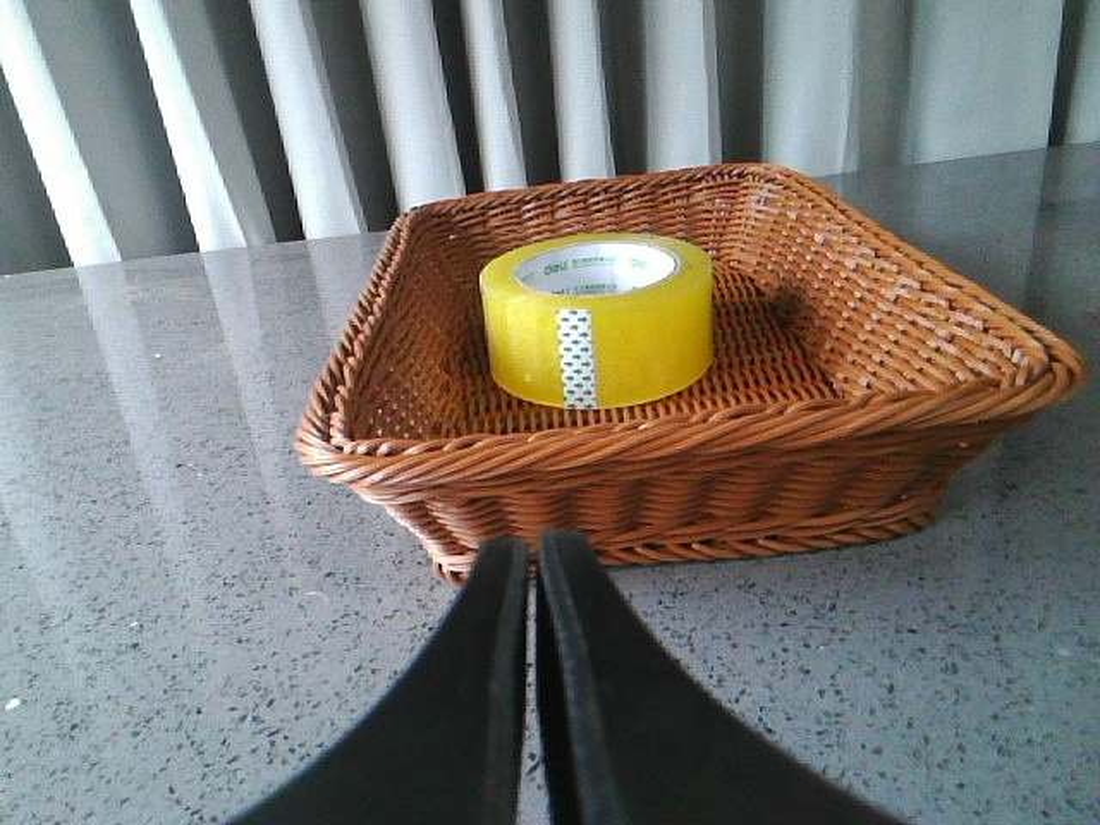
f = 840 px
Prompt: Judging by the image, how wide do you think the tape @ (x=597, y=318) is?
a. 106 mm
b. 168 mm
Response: a. 106 mm

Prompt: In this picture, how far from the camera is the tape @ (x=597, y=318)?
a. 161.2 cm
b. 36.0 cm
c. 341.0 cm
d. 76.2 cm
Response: b. 36.0 cm

